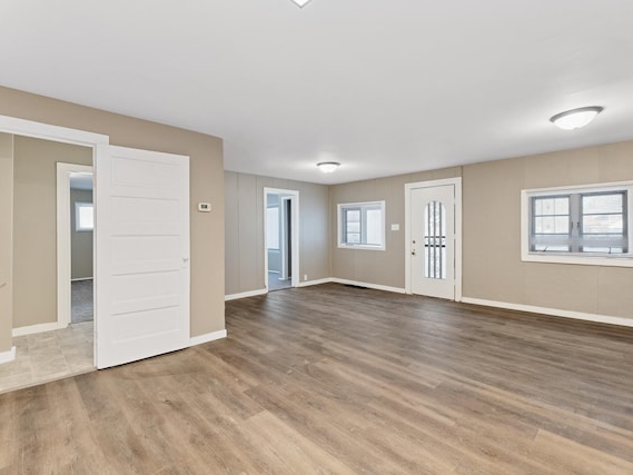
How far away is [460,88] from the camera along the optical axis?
261 cm

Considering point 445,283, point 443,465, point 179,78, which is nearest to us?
point 443,465

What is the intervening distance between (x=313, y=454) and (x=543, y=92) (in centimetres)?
330

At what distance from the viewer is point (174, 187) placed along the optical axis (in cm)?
326

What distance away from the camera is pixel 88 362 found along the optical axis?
9.80 ft

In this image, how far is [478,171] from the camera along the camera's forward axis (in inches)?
215

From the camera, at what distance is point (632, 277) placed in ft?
13.7

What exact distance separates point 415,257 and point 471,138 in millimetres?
2817

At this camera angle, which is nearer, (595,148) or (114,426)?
(114,426)

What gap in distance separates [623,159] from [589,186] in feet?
1.50

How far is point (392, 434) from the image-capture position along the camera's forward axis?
6.56 feet

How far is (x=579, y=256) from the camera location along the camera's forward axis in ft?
15.1

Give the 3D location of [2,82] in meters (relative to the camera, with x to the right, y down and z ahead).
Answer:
(-2.46, -1.21, 2.33)

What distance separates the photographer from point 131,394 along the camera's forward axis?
2425 millimetres

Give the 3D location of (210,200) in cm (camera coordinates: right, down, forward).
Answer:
(-127, -44, 366)

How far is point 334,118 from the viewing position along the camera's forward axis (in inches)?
129

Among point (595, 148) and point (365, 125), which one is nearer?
point (365, 125)

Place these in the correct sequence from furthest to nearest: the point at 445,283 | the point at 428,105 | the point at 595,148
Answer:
the point at 445,283 > the point at 595,148 > the point at 428,105

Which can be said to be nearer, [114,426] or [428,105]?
[114,426]

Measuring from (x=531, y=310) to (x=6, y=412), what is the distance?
246 inches

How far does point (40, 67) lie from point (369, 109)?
2662mm

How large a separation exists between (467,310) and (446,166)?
2.55m

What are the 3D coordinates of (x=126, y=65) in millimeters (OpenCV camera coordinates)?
(-1347, -1218, 2130)
